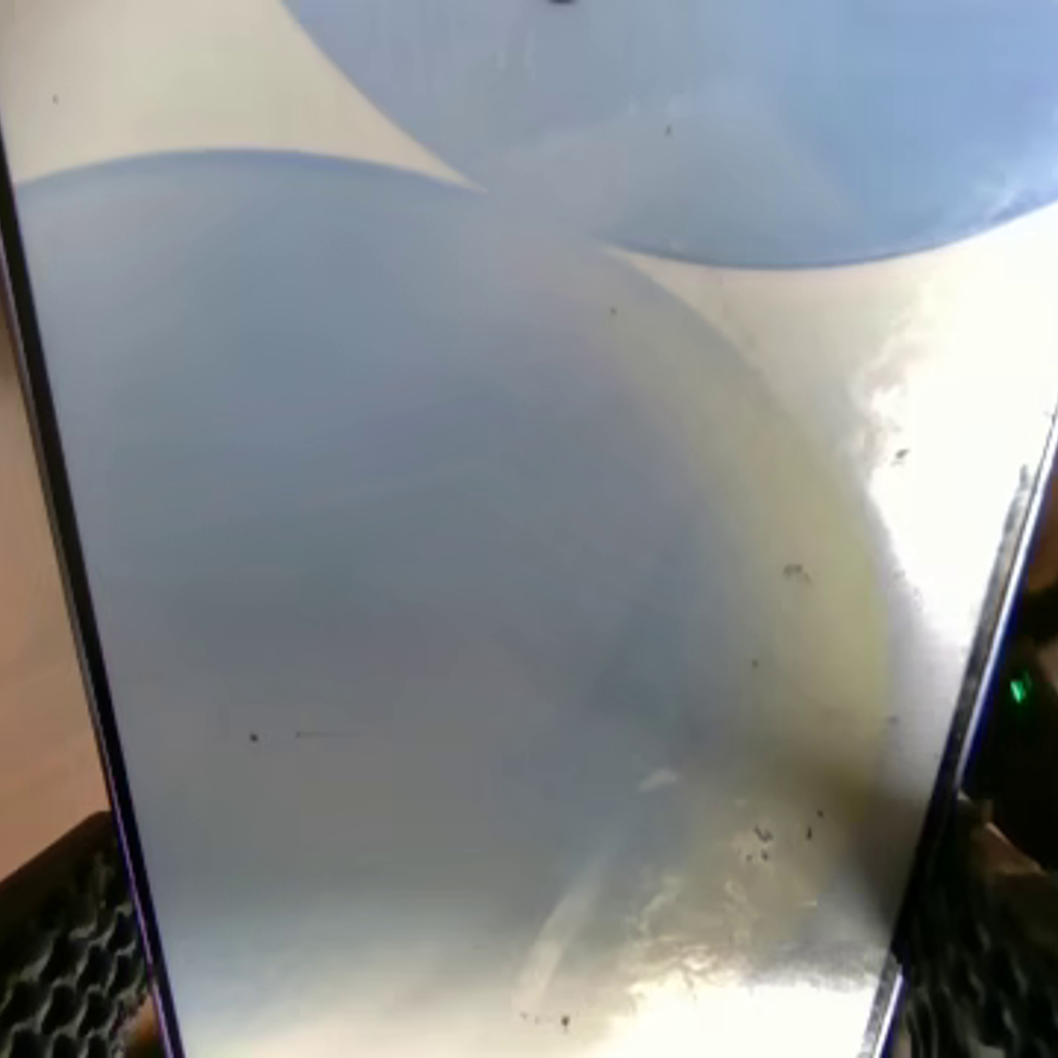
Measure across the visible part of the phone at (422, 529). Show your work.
Physical size ≈ 7.6 cm
Edge pixels: (57, 529), (1027, 529)
Size in the image = 1027 - 57 = 970 px
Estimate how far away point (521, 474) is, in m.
0.073
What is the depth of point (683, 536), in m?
0.075
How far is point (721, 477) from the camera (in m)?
0.073
